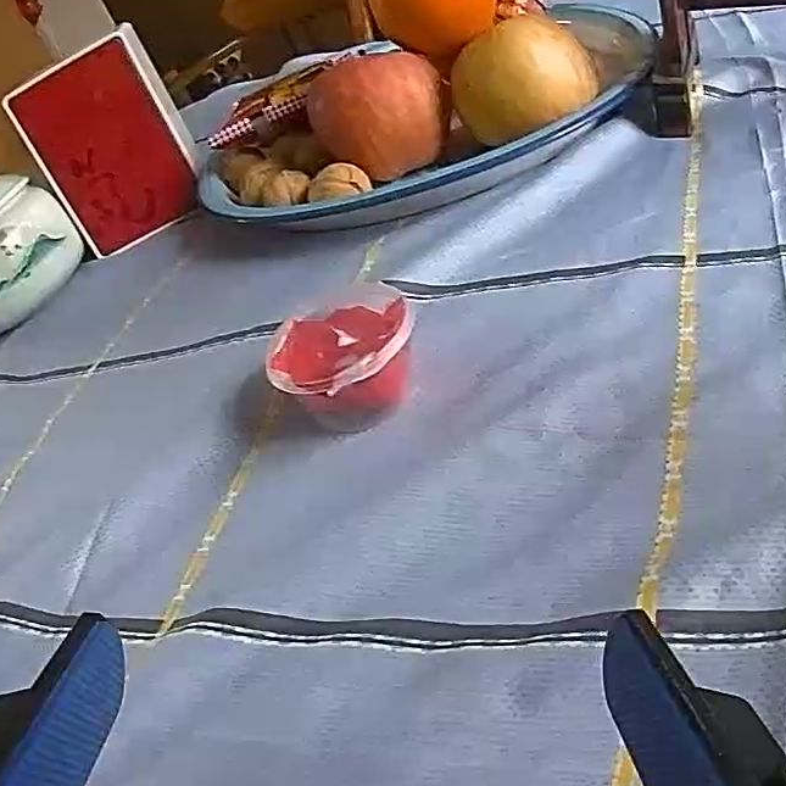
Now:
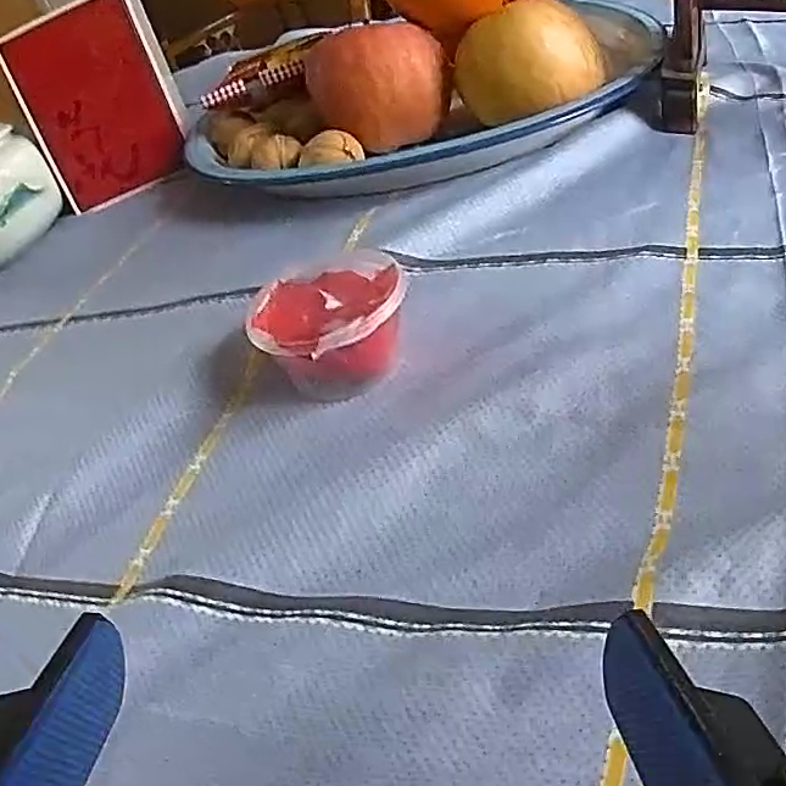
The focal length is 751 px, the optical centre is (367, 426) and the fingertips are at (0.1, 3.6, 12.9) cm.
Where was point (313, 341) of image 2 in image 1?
[329, 378]
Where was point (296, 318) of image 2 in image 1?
[312, 357]
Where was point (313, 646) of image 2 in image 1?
[345, 667]
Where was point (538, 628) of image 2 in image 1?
[550, 639]
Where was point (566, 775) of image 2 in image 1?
[580, 775]
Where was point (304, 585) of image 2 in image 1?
[334, 610]
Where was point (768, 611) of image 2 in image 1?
[768, 611]
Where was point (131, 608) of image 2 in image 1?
[174, 640]
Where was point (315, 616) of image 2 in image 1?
[345, 639]
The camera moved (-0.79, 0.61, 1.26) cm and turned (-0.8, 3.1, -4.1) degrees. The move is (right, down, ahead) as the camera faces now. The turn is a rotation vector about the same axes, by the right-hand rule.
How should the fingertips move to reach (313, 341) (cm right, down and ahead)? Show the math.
Same point in image 1: (329, 378)
Lens distortion: small
Corrected for the turn = (329, 378) rotated by (0.8, -3.1, 4.1) degrees = (292, 363)
Disparity in y = 363 - 341 = 22 px
Pixels from centre = 363 - 426 = -63 px
Depth = (focal length · move down - pixels from centre · move ahead) / disparity = (751 · 0.61 - (-63) · 1.26) / 22 = (458.11 - (-79.38)) / 22 = 537.49 / 22 = 24.4 cm
Right of the camera = (x - centre x) · depth / focal length = (313 - 367) · 24.4 / 751 = -1.8 cm
Down from the camera = (y - centre y) · depth / focal length = (341 - 426) · 24.4 / 751 = -2.8 cm
Offset = (right, down, depth) - fingertips = (-1.8, -2.8, 24.4) - (0.1, 3.6, 12.9) = (-1.9, -6.4, 11.5) cm
If I closed now, would that point be between the fingertips? no
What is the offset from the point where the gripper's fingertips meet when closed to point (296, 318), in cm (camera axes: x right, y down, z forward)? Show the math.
Same point in image 1: (312, 357)
Lens distortion: small
Corrected for the turn = (312, 357) rotated by (0.8, -3.1, 4.1) degrees = (276, 341)
Disparity in y = 341 - 318 = 23 px
Pixels from centre = 341 - 426 = -85 px
Depth = (focal length · move down - pixels from centre · move ahead) / disparity = (751 · 0.61 - (-85) · 1.26) / 23 = (458.11 - (-107.1)) / 23 = 565.21 / 23 = 24.6 cm
Right of the camera = (x - centre x) · depth / focal length = (296 - 367) · 24.6 / 751 = -2.3 cm
Down from the camera = (y - centre y) · depth / focal length = (318 - 426) · 24.6 / 751 = -3.5 cm
Offset = (right, down, depth) - fingertips = (-2.3, -3.5, 24.6) - (0.1, 3.6, 12.9) = (-2.4, -7.1, 11.7) cm
If I closed now, would that point be between the fingertips? no
